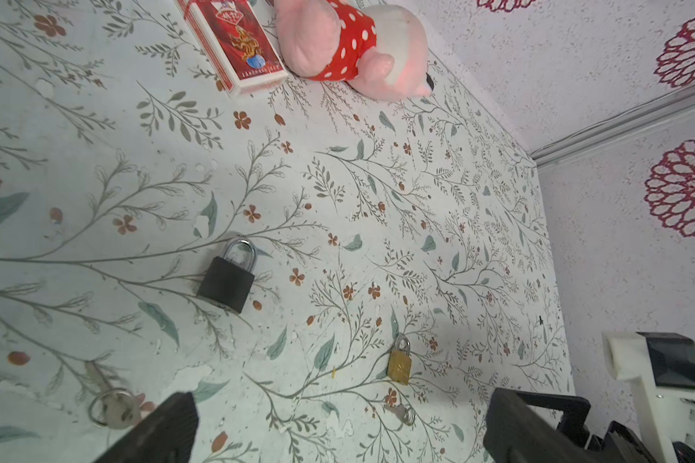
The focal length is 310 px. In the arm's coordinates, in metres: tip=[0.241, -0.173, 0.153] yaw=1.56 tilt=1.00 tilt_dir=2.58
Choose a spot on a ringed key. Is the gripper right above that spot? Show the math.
Ringed key: pixel (113, 406)
Going straight down, the gripper lands at: (192, 378)
Gap right in the picture ≈ -0.040 m
Gap up in the picture ≈ -0.011 m
Picture right, in the arm's axes = (cos(yaw), sin(yaw)) = (cos(1.56), sin(1.56)) = (0.011, 1.000)
Picture up, in the arm's axes = (-sin(yaw), cos(yaw)) = (-1.000, 0.011)
Move = gap right × picture right + gap up × picture up = -0.040 × (0.011, 1.000) + (-0.011) × (-1.000, 0.011) = (0.011, -0.040) m
New position = tip + move = (0.241, -0.173) + (0.011, -0.040) = (0.252, -0.213) m
Distance to move = √(0.011² + (-0.040)²) = 0.041 m
Lined up (within 0.02 m)? 0.041 ≥ 0.02, so no
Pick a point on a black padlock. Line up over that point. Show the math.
Black padlock: pixel (227, 278)
Going straight down, the gripper lands at: (192, 378)
Gap right in the picture ≈ 0.011 m
Gap up in the picture ≈ 0.061 m
Picture right, in the arm's axes = (cos(yaw), sin(yaw)) = (cos(1.56), sin(1.56)) = (0.011, 1.000)
Picture up, in the arm's axes = (-sin(yaw), cos(yaw)) = (-1.000, 0.011)
Move = gap right × picture right + gap up × picture up = 0.011 × (0.011, 1.000) + 0.061 × (-1.000, 0.011) = (-0.061, 0.012) m
New position = tip + move = (0.241, -0.173) + (-0.061, 0.012) = (0.180, -0.161) m
Distance to move = √((-0.061)² + 0.012²) = 0.062 m
Lined up already (within 0.02 m)? 0.062 ≥ 0.02, so no
